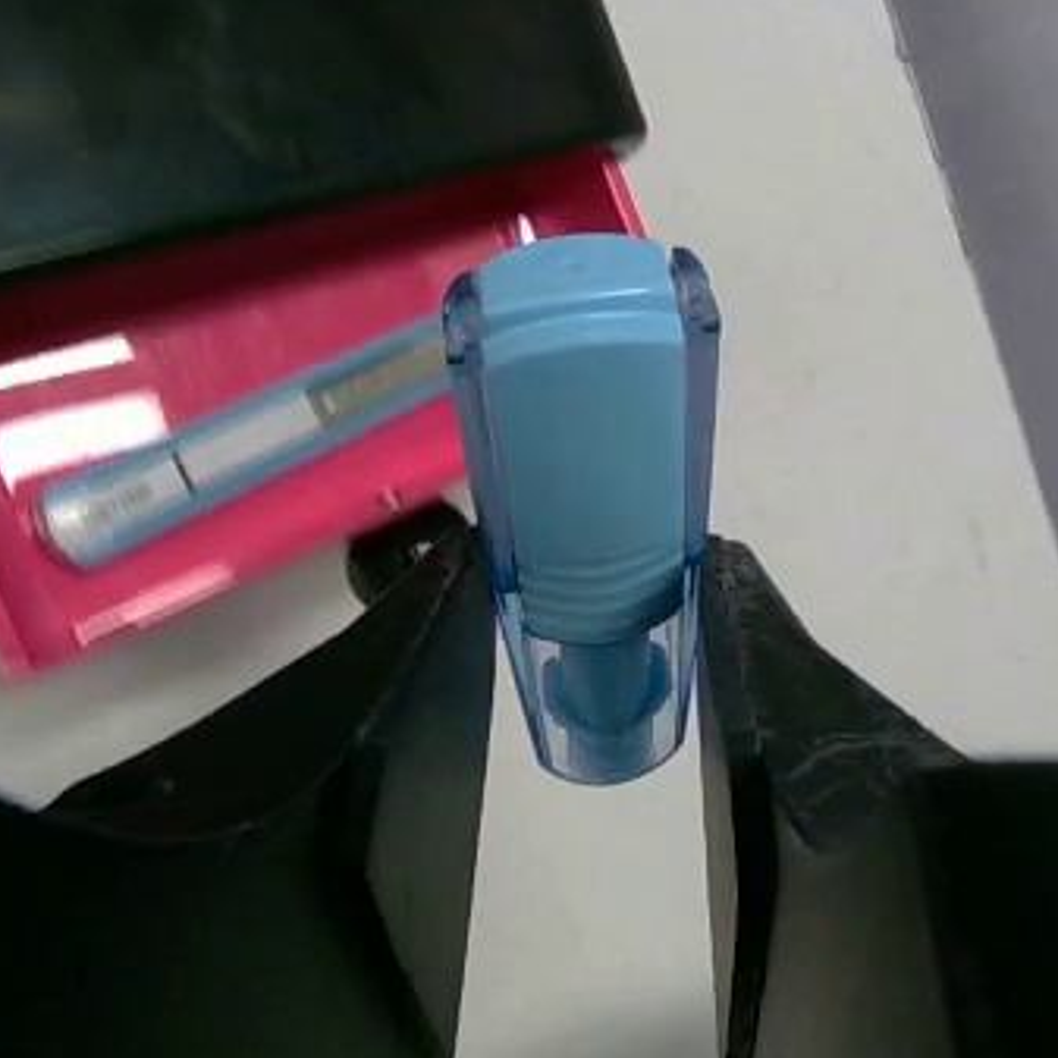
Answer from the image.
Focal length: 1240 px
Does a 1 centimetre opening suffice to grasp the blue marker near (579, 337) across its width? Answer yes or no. no
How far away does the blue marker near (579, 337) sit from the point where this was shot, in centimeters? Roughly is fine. 11 centimetres
